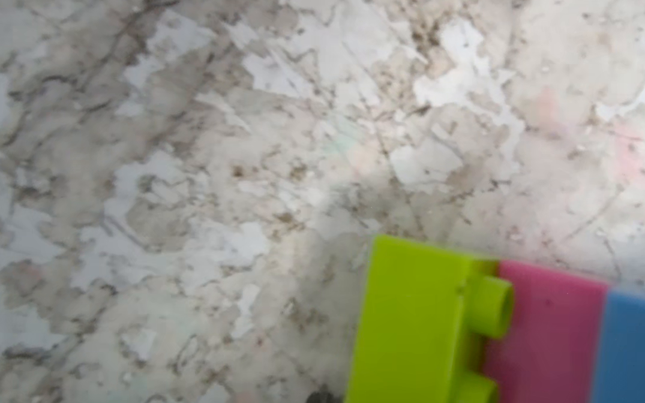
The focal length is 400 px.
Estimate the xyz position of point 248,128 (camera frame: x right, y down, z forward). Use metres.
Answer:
(-0.018, -0.017, 0.101)

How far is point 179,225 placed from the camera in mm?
101

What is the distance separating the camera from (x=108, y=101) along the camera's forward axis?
0.101 m

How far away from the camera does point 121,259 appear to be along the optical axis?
0.102 metres

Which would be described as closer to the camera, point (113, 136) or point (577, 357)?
point (577, 357)

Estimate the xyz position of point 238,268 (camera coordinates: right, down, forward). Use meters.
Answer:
(-0.020, 0.015, 0.101)

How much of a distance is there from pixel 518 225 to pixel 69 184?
110 mm

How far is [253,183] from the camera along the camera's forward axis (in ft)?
0.332

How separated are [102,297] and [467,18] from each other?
11.1cm

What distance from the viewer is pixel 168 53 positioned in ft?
0.332

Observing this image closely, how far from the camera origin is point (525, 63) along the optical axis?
0.330ft

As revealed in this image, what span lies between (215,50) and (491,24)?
0.234ft

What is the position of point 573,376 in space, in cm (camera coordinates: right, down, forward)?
(4.3, 2.8, 6.6)

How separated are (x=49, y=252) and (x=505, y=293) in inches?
3.95

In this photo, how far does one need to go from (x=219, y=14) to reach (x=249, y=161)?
0.114ft

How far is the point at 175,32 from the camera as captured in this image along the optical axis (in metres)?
0.101

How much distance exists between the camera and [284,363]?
0.333 ft

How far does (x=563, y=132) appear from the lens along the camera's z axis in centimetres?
10.1

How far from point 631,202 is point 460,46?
60 mm

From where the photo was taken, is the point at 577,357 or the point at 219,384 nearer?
the point at 577,357

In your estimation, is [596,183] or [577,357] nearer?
[577,357]
